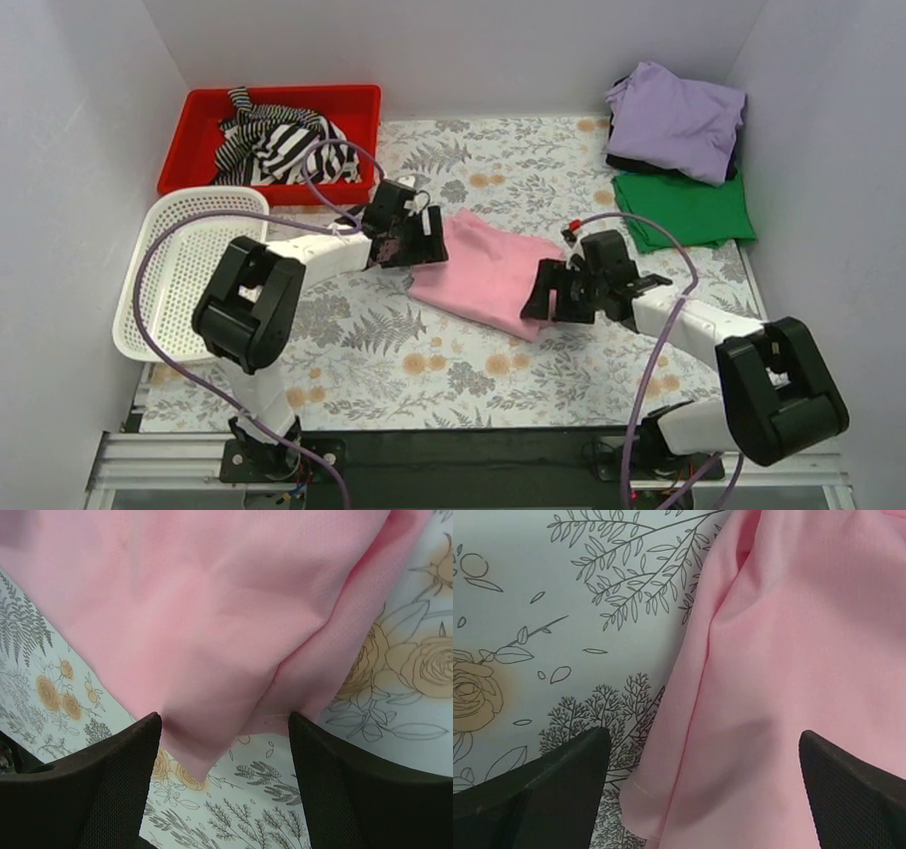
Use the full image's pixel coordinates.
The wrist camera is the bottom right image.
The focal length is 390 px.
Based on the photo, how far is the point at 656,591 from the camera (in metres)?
0.149

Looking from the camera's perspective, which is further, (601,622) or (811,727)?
(811,727)

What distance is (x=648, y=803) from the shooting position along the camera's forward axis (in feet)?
0.511

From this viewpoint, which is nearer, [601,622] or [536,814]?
[536,814]

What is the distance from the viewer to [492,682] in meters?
0.139

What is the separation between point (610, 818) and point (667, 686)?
63 millimetres

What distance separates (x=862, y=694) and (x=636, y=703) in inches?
4.05

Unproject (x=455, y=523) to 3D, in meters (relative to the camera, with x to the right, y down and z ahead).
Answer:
(-0.069, -0.048, 0.125)

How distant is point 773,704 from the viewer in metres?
0.160

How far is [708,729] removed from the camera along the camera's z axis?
156mm

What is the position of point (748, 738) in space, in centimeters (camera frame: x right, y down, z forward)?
(2.9, 2.5, 16.0)

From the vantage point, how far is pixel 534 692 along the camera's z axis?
5.67 inches

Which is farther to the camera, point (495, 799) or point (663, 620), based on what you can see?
point (663, 620)

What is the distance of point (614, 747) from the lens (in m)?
0.158

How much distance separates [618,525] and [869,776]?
0.113 meters

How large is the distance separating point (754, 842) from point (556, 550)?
0.139 m

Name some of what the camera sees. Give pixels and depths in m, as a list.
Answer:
- pink fabric (842, 649): 0.165 m

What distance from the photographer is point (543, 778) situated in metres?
0.096
